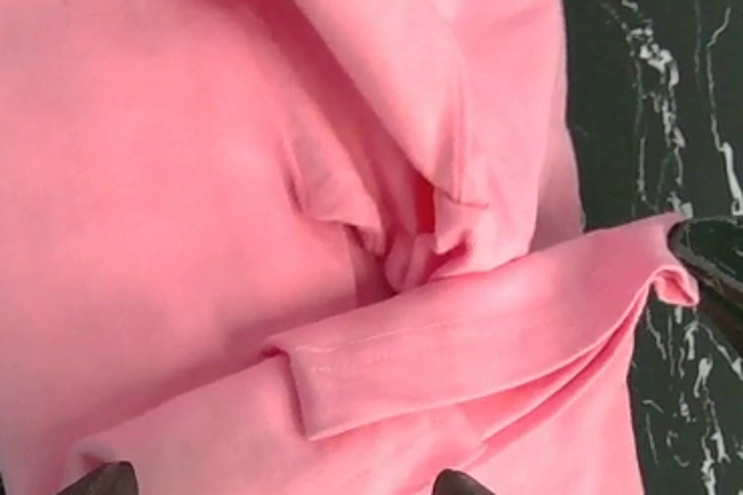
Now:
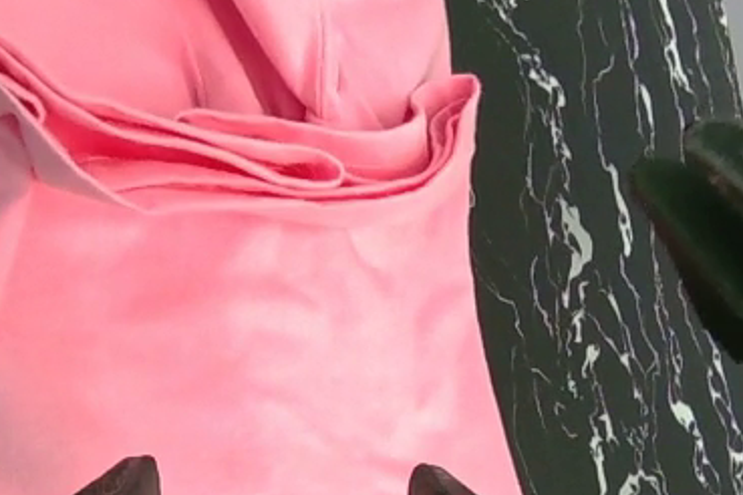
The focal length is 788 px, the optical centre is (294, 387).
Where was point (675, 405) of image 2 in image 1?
out of view
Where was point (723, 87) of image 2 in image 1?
out of view
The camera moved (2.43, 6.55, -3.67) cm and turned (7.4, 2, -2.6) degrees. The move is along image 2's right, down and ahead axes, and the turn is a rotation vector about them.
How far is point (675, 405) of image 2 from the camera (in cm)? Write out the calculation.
Match in image 1: out of view, so can't triangulate
Depth by eye ≈ 46.4 cm
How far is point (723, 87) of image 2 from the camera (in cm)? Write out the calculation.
Match in image 1: out of view, so can't triangulate
Depth by eye ≈ 54.8 cm
